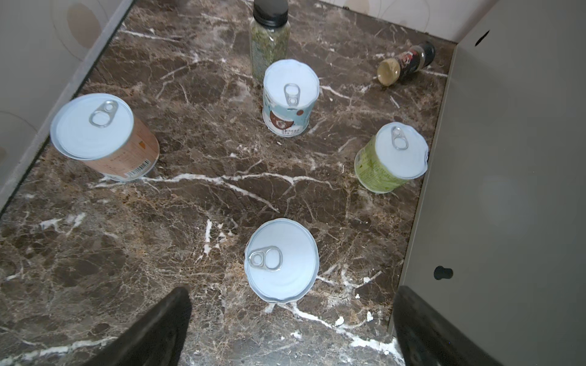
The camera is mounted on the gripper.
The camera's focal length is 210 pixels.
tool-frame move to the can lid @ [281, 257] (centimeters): left 0.6, down 6.5 and forward 9.0
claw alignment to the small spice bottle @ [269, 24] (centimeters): left 2.1 and up 13.7
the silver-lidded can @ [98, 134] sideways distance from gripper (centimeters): left 19.8
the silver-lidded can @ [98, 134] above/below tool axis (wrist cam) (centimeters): up 3.5
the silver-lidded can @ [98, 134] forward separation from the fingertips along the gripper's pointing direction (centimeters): 15.5
